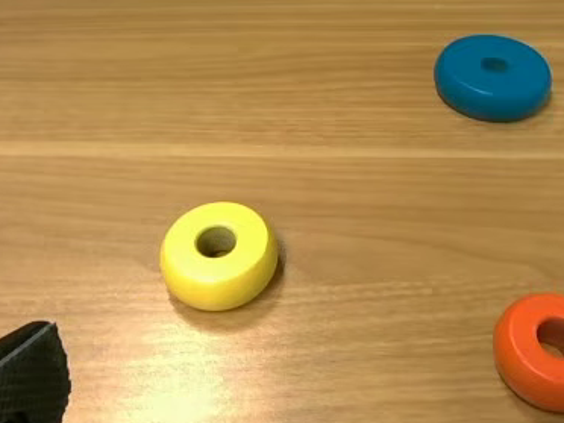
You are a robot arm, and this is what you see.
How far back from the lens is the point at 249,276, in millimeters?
240 millimeters
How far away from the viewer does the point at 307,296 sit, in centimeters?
25.2 centimeters
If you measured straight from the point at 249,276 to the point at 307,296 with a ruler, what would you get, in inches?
1.1 inches
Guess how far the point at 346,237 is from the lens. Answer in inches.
10.7 inches
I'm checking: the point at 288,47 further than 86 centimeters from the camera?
no
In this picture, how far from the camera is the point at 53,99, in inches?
13.8 inches
